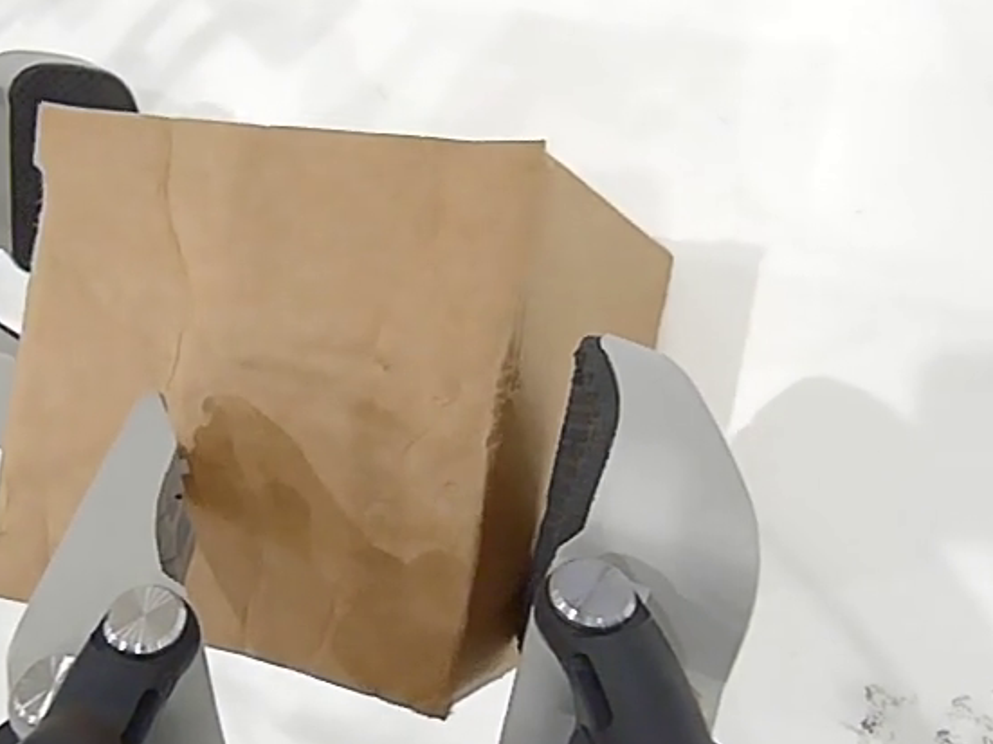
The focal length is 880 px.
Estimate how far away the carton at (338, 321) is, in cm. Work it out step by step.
Physical size ~ 6.7 cm
Edge pixels: (285, 666), (368, 134)
Apparent size = sqrt((368 - 285)**2 + (666 - 134)**2) = 538 px
Distance from the camera = focal length * physical size / apparent size = 880 * 6.7 / 538 = 11.0 cm
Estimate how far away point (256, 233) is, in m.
0.112
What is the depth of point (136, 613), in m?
0.080
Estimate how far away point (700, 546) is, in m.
0.085
